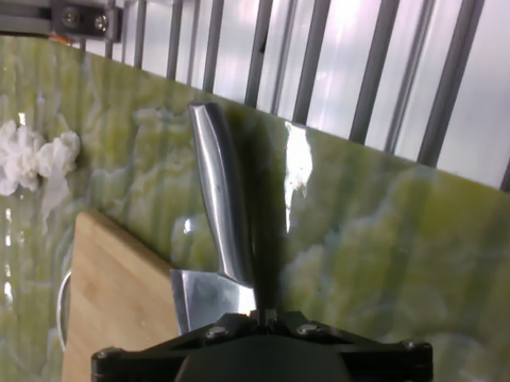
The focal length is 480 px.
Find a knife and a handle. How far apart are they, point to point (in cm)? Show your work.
Knife: at (211, 295), depth ≈ 32.0 cm
Handle: at (217, 155), depth ≈ 29.2 cm
Difference in the image plane ≈ 9.2 cm
Depth difference = 32.0 - 29.2 = 2.8 cm
Total distance = √(difference in the image plane² + depth difference²) = √(9.2² + 2.8²) = 9.6 cm
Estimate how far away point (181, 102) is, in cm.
34.2
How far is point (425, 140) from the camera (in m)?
0.233
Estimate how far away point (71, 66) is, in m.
0.428
